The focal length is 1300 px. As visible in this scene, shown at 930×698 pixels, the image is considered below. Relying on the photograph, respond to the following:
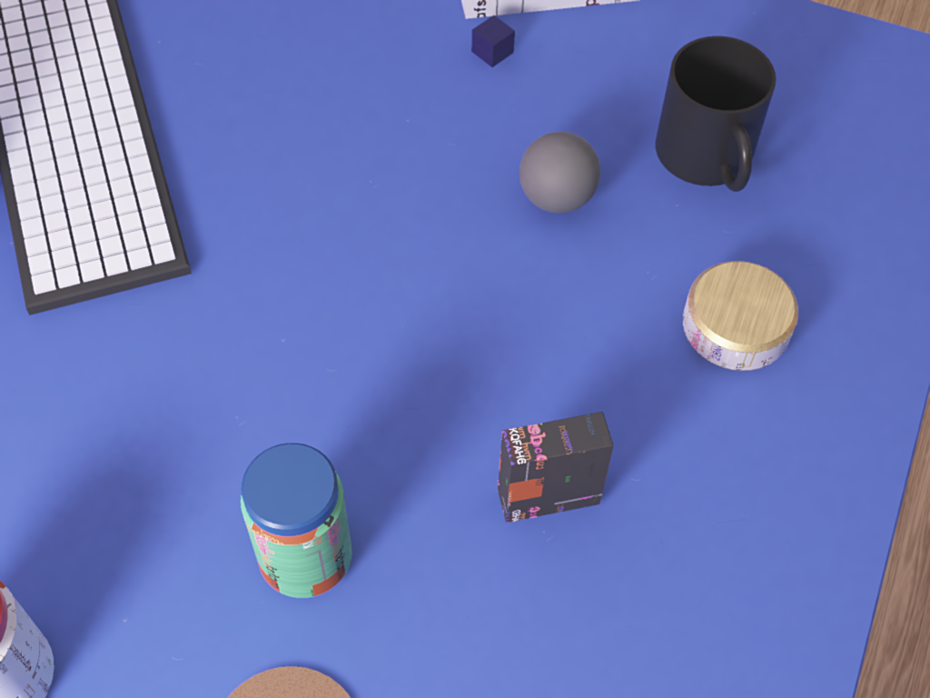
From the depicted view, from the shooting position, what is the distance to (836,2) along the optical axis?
88.97 inches

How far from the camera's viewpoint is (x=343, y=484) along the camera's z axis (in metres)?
0.952

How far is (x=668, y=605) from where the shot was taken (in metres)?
0.906

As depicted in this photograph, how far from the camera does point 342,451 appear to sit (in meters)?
0.966

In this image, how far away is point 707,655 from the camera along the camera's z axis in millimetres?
887

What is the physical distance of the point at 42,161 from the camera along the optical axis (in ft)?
3.576

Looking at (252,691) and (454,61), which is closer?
(252,691)

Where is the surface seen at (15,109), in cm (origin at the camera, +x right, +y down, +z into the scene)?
(-38.6, -20.6, 111.7)

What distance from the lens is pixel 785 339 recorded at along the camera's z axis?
986 mm

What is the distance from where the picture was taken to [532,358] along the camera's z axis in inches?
39.81

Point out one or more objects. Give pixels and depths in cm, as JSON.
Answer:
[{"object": "ball", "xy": [559, 172], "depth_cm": 103.4}, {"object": "cube", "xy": [492, 41], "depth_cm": 115.3}]

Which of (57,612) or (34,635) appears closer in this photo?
(34,635)

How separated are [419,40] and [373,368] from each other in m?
0.352

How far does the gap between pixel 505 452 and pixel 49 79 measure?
56.0 cm

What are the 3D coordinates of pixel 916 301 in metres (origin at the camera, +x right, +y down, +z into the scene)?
(0.364, -0.038, 1.045)

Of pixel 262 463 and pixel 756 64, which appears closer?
pixel 262 463

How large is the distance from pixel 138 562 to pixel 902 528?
115.7cm

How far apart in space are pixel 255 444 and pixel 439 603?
0.607ft
